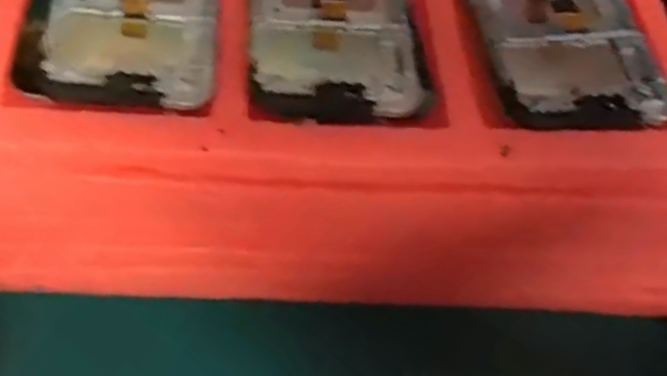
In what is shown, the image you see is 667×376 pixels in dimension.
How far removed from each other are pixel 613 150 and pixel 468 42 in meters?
0.077

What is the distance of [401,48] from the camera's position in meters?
0.327

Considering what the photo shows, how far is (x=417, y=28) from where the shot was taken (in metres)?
0.340

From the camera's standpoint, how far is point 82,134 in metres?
0.281

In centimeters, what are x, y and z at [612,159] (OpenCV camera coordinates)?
(11.4, -1.4, 31.7)

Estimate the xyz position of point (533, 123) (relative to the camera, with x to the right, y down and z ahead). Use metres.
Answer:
(0.084, -0.029, 0.321)

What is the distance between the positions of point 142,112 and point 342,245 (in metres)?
0.137

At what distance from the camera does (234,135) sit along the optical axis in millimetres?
293

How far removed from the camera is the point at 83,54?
29.6 cm

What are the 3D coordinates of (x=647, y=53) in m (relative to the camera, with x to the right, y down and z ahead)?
(0.142, -0.063, 0.345)

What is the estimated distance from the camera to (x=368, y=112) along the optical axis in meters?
0.312

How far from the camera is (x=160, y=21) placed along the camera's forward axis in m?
0.316

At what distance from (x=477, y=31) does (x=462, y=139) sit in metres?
0.064

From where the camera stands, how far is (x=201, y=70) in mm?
304

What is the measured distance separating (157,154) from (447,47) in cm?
14.4

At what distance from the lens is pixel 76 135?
0.281 meters

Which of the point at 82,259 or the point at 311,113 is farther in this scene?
the point at 82,259

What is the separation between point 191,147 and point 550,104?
0.155 meters

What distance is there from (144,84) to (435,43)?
0.137 metres
